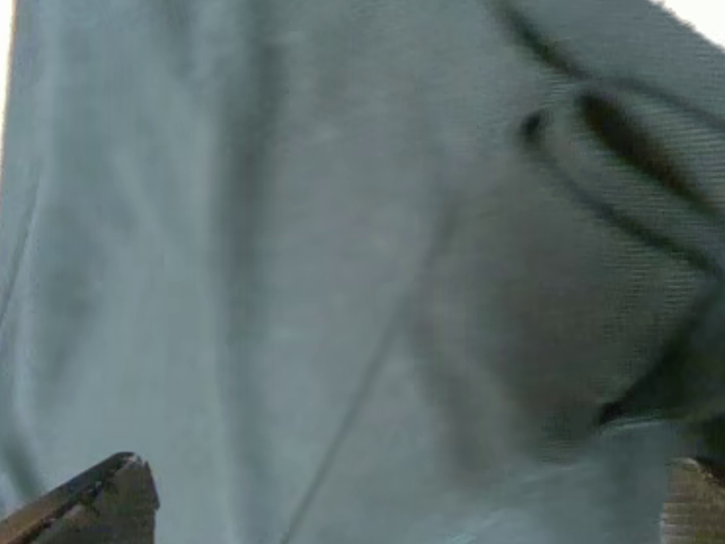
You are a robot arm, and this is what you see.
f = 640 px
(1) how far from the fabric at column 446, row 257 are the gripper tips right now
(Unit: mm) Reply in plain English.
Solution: The fabric at column 446, row 257 sits 58 mm from the gripper's fingertips.
